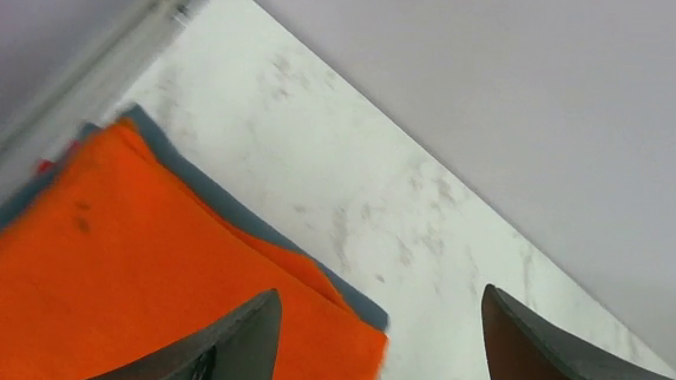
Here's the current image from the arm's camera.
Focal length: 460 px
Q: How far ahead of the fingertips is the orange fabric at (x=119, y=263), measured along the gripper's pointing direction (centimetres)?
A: Still 6.5 cm.
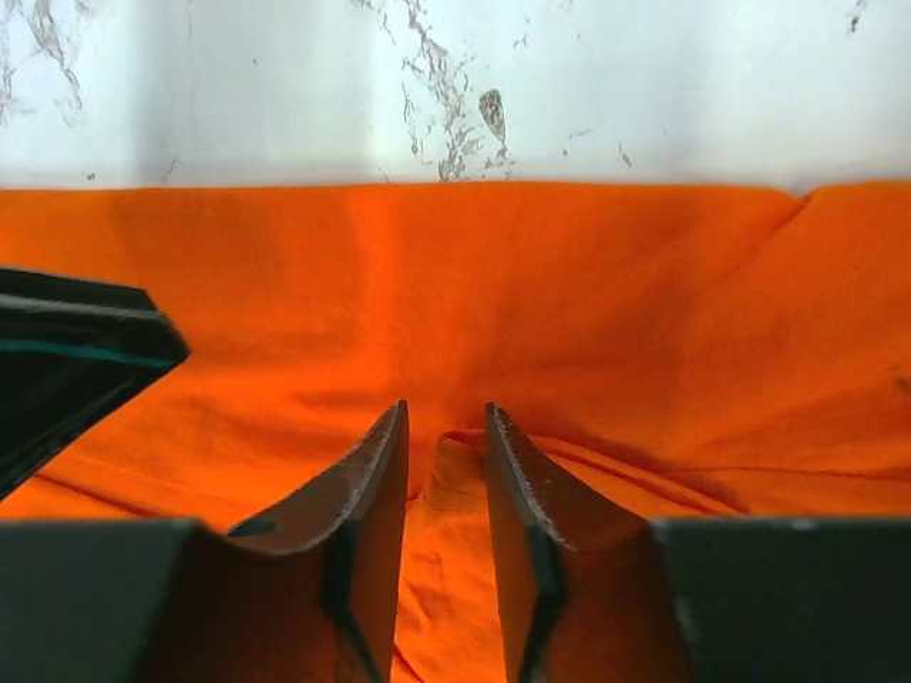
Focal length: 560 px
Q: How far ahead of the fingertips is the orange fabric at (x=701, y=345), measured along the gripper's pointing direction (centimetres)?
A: Still 1.1 cm.
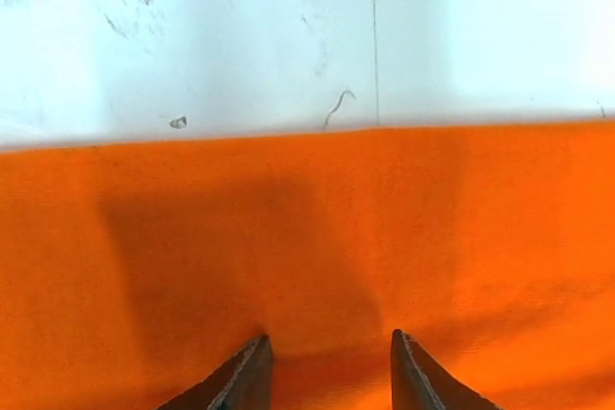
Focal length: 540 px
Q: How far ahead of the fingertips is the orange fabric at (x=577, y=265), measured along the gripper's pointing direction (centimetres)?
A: Still 3.6 cm.
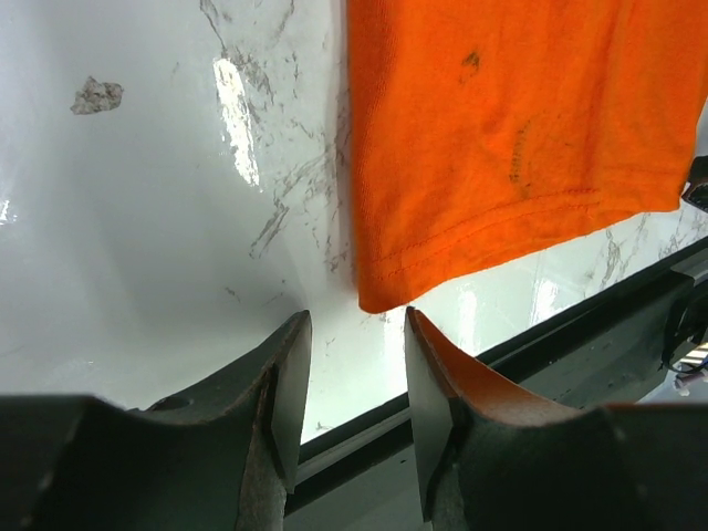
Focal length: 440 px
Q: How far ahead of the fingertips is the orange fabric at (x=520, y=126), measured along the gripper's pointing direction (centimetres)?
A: Still 6.4 cm.
